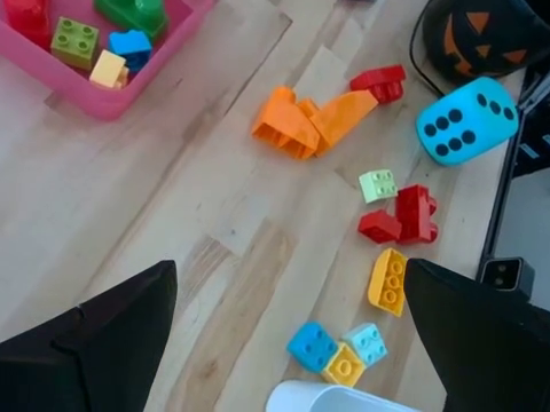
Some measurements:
Where should a robot be, left or right of the green brick at pixel (77, 36), to pull it away from the side edge of the picture it's nearest?
(A) left
(B) right
Answer: B
To crop the blue brick at pixel (311, 347) out of the photo while keeping the green brick at pixel (77, 36), which edge should you trim from: top or bottom?
(A) bottom
(B) top
Answer: A
Looking from the camera, should the label 'the green brick at pixel (77, 36) is on the right of the blue brick at pixel (311, 347)' be rejected?
(A) yes
(B) no
Answer: A
